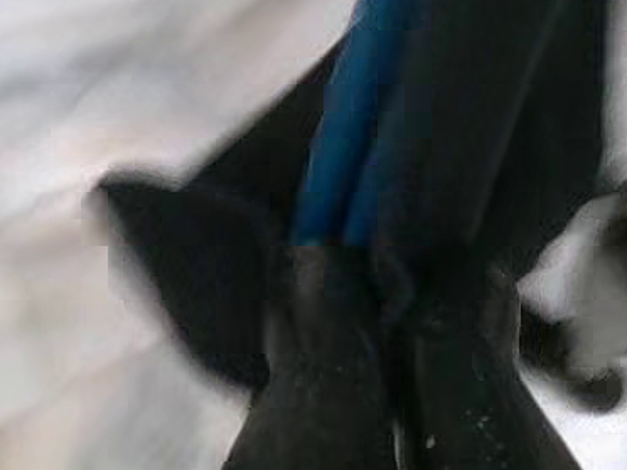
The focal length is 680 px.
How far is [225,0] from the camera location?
0.860 meters

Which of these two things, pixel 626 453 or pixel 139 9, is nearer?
pixel 626 453

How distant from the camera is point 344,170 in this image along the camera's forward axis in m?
0.100

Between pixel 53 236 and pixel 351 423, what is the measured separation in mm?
781

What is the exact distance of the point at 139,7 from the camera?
0.857 m

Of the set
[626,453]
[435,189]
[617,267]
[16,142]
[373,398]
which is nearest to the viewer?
[373,398]

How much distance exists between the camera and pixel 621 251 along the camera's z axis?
1.320ft

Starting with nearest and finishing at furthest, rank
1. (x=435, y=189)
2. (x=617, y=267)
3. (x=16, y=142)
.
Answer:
(x=435, y=189) → (x=617, y=267) → (x=16, y=142)

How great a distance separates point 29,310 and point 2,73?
0.298 m

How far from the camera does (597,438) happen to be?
2.219 ft

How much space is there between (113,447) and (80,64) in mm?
458

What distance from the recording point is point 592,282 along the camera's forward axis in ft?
1.508

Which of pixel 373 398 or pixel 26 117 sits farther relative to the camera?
pixel 26 117

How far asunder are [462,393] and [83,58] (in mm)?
859

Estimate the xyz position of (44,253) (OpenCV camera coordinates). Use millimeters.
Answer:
(-307, 22, 777)

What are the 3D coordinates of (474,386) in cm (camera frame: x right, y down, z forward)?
(1.5, 1.4, 6.3)

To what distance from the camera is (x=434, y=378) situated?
0.217 feet

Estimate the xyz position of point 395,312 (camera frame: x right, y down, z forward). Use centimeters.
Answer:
(1.0, 0.9, 7.8)

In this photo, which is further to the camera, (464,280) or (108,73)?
(108,73)

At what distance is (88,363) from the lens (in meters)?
0.728

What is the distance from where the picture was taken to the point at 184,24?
850mm
